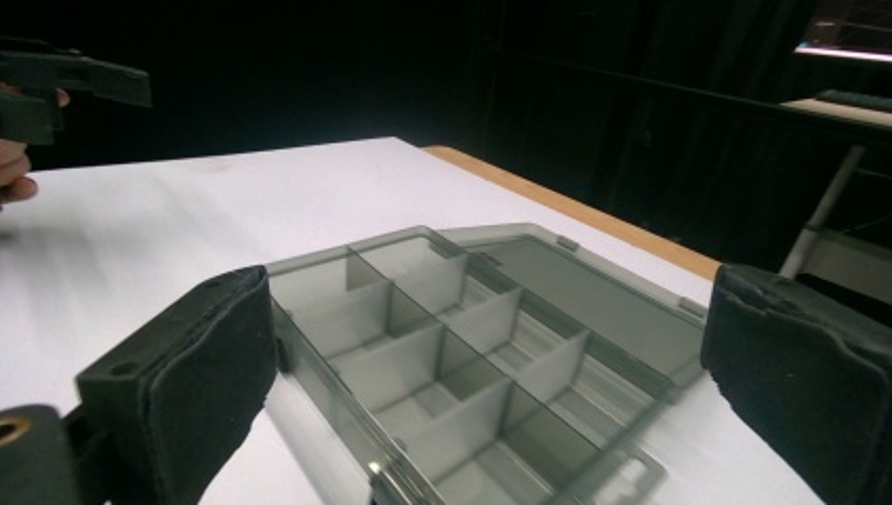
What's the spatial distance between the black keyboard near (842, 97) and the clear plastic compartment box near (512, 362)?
1.392m.

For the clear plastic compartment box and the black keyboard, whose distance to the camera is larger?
The black keyboard.

